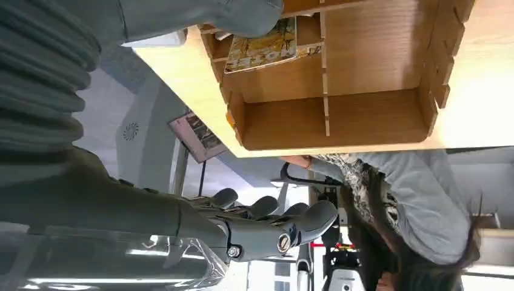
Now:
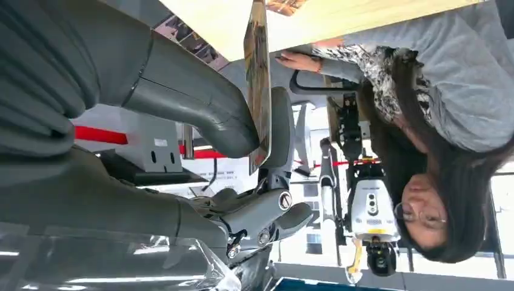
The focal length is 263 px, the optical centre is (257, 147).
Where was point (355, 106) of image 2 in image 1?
[335, 195]
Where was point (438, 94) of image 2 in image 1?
[403, 210]
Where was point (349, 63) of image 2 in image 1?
[334, 165]
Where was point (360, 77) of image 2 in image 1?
[343, 178]
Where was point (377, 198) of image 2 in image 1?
[352, 289]
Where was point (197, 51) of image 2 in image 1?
[206, 137]
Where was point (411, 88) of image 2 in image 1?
[382, 200]
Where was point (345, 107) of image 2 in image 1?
[325, 193]
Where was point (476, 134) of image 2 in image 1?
[433, 249]
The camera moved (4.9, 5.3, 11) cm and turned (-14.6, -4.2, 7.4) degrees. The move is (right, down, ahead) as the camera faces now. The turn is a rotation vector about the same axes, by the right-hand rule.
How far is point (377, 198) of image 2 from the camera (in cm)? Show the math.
Same point in image 1: (352, 289)
Lens distortion: small
With the camera's turn undone = (352, 289) rotated by (14.6, 4.2, -7.4) degrees = (377, 201)
Parallax in y = 201 - 198 = 3 px, too small to triangulate
Depth: about 159.6 cm
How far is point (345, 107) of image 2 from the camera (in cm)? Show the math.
Same point in image 1: (325, 193)
Lens distortion: small
With the camera's turn undone = (325, 193) rotated by (14.6, 4.2, -7.4) degrees = (347, 115)
Parallax in y = 115 - 107 = 8 px, too small to triangulate
Depth: about 183.6 cm
